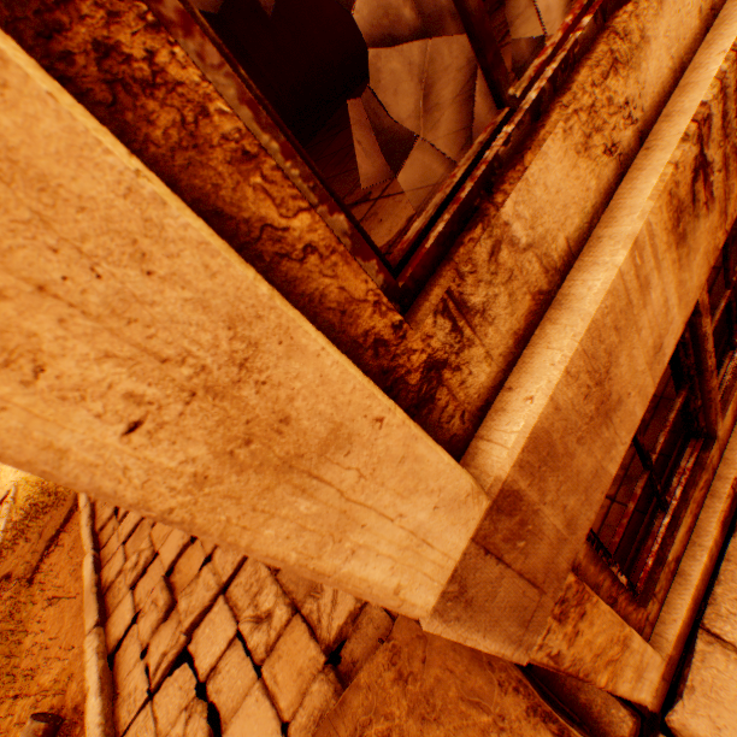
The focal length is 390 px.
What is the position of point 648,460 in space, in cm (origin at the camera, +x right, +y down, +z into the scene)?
(166, 55, 231)

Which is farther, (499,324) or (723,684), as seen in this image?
(723,684)

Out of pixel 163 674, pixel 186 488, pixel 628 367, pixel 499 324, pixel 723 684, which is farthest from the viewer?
pixel 163 674

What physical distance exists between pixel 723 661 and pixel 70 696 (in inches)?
400

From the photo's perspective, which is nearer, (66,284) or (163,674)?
(66,284)

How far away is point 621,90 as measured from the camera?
1.17 metres

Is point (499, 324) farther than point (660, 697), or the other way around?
point (660, 697)

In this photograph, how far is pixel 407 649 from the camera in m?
3.66

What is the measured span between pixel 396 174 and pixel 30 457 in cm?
285

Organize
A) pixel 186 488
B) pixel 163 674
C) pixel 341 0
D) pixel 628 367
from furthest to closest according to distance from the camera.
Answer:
pixel 341 0
pixel 163 674
pixel 628 367
pixel 186 488

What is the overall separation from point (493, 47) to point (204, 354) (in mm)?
1024

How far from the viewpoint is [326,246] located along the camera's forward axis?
26.6 inches

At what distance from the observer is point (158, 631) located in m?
6.55

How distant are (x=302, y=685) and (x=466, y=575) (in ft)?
16.1

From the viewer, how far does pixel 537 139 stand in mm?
999

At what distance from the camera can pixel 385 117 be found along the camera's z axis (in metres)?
3.88

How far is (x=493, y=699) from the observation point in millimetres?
3084

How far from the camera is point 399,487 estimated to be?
0.73m

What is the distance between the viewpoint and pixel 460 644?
342 centimetres

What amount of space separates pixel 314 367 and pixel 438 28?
6.24 metres

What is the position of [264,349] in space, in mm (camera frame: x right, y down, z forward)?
(-141, -25, 517)

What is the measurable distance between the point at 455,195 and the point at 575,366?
56 cm

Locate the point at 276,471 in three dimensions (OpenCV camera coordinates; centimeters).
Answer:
(-14, 15, 57)
